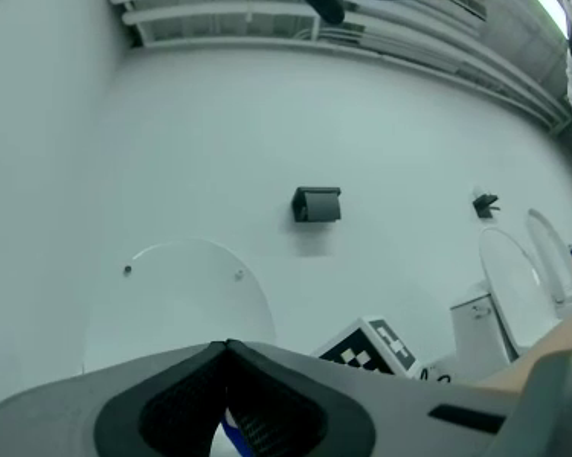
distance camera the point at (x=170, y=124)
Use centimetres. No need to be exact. Depth: 101 cm.
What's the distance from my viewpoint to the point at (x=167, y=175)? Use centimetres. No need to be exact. The camera is 88 cm from the point at (x=167, y=175).
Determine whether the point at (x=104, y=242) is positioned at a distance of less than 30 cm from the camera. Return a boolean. False
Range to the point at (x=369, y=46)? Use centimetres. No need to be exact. 176 cm.
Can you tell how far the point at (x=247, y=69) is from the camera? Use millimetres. It's roughly 1358 mm from the lens.
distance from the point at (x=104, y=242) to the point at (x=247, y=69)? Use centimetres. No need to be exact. Close to 140 cm.
